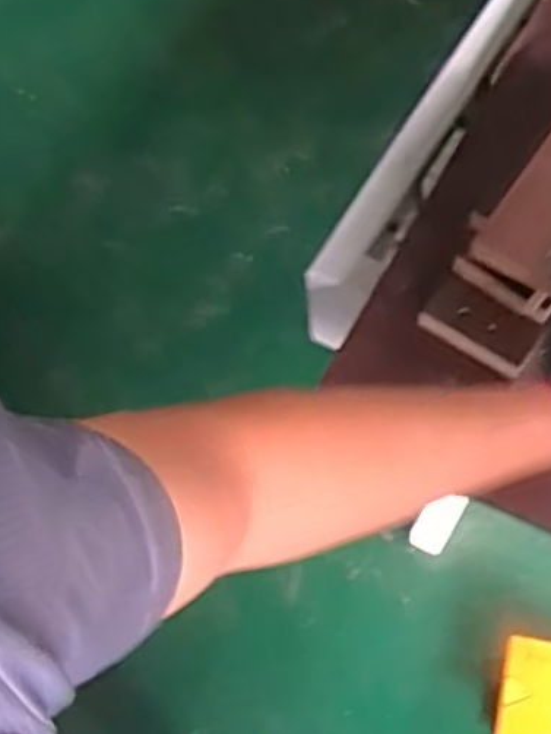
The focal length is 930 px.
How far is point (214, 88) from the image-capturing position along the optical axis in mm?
2028

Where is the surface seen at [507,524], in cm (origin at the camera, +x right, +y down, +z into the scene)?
(40.8, 27.4, 159.1)

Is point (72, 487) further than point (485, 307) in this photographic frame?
No

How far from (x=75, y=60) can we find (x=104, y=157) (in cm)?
22.2

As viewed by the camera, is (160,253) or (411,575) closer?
(411,575)

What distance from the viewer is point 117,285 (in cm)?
192.0

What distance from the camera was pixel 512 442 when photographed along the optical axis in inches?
21.21

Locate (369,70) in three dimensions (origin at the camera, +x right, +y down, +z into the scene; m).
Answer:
(0.195, -0.587, 1.997)

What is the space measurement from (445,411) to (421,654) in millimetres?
1050

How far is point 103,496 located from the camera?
0.309 metres

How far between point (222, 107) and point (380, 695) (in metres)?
1.209

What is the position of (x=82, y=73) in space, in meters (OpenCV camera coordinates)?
(-0.384, -0.582, 2.070)

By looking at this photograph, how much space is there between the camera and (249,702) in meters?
1.458

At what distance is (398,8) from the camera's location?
6.858 feet

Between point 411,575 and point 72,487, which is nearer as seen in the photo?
point 72,487

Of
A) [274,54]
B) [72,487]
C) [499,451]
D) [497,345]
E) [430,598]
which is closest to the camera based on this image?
[72,487]

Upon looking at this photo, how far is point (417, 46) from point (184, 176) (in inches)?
22.16

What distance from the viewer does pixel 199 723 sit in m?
1.442

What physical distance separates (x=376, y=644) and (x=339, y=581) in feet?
0.408

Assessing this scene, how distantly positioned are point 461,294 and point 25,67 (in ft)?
4.947

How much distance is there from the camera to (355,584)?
5.063 feet

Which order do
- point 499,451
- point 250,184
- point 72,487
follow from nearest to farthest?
point 72,487 < point 499,451 < point 250,184

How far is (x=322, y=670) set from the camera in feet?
4.850
